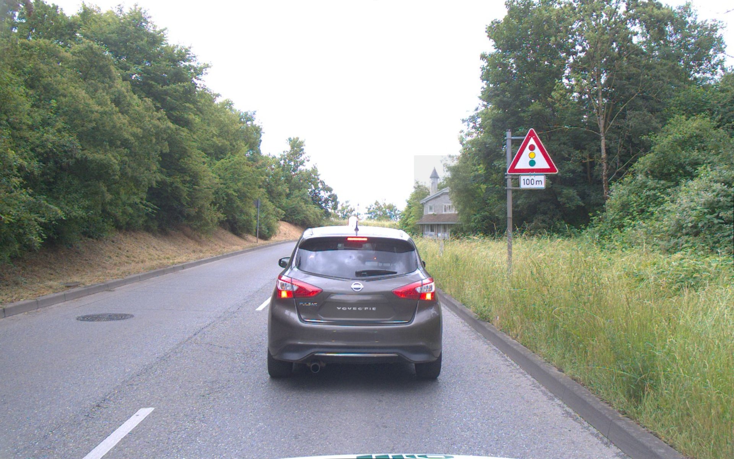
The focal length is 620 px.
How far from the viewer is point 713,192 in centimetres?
1518

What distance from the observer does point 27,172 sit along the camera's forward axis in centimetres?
1281

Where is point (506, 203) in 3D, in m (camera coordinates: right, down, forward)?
(6.91, -1.09, 32.03)

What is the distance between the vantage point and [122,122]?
50.1ft

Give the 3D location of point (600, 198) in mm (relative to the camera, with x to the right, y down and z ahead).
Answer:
(10669, -1217, 29013)

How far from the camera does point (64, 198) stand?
13996 mm

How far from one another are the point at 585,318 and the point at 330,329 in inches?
102

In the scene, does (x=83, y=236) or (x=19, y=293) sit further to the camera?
(x=83, y=236)

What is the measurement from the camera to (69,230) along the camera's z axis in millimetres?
16597

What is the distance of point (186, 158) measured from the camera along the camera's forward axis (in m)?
26.6

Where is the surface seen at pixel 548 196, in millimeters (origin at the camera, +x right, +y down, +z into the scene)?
(10030, -1623, 35278)

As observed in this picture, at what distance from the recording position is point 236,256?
27.8m

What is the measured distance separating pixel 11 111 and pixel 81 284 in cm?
363

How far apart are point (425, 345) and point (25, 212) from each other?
9625mm

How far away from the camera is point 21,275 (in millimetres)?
13341

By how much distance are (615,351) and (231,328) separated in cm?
584

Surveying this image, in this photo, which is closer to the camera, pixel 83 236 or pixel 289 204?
pixel 83 236

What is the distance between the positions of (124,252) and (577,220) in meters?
21.6

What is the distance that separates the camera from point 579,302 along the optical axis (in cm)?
670

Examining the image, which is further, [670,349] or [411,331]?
[411,331]

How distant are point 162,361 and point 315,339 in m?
2.32

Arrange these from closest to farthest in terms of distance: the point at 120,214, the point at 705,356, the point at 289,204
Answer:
the point at 705,356, the point at 120,214, the point at 289,204

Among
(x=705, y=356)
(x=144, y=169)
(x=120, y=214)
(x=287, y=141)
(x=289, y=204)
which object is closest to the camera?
(x=705, y=356)
